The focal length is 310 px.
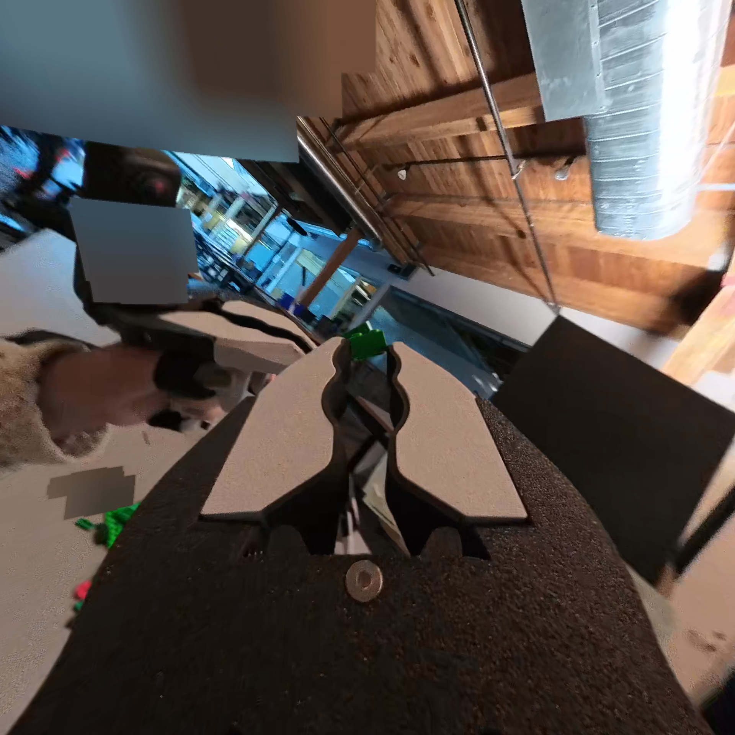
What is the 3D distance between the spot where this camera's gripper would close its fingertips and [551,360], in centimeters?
47.8

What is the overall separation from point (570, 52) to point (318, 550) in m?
2.04

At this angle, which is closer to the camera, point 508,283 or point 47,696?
point 47,696

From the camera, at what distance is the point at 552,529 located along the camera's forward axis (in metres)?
0.06

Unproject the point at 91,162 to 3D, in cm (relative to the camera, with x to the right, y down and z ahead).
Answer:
(-14.6, -10.8, 16.3)

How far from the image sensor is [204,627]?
1.74 inches

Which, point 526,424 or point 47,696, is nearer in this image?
point 47,696

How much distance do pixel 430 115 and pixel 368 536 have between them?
3640 mm

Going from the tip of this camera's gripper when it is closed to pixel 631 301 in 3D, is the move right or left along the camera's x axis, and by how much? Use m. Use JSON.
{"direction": "right", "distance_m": 2.980}

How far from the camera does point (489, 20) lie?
2.19 metres

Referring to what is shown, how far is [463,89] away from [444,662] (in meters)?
3.84

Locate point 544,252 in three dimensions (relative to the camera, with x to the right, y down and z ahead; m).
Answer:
(2.284, -1.484, 3.979)

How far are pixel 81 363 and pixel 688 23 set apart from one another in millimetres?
1973

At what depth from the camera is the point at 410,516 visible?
7.2cm

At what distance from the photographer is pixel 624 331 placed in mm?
3487

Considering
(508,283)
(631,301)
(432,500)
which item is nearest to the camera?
(432,500)

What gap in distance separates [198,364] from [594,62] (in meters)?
1.97

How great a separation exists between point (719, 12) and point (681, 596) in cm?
364.8

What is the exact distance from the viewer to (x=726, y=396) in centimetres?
274.7

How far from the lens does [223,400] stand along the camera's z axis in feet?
0.63

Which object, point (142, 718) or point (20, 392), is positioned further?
point (20, 392)

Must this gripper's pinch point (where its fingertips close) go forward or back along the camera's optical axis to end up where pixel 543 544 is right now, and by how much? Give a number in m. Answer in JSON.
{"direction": "back", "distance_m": 0.085}

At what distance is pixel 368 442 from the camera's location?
2.61 m

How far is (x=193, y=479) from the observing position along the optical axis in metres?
0.07

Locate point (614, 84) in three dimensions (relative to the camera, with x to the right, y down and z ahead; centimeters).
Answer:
(104.7, -119.5, 130.4)

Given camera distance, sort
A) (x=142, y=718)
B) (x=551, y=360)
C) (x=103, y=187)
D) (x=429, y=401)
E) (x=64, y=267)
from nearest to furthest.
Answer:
(x=142, y=718), (x=429, y=401), (x=103, y=187), (x=551, y=360), (x=64, y=267)

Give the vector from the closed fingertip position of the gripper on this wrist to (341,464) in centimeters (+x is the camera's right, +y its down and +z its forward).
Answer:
(-0.7, 3.3, -6.9)
